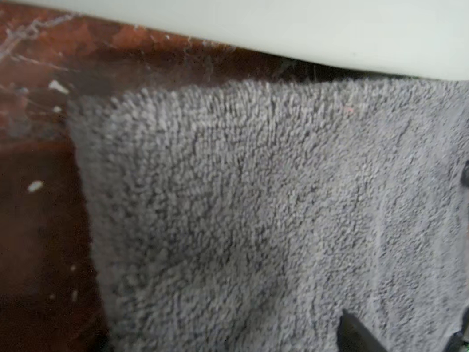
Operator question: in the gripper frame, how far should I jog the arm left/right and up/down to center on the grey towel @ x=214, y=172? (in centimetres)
0.5 cm to the left / 4.4 cm up
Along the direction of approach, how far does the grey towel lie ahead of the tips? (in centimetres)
Around 1.9 cm
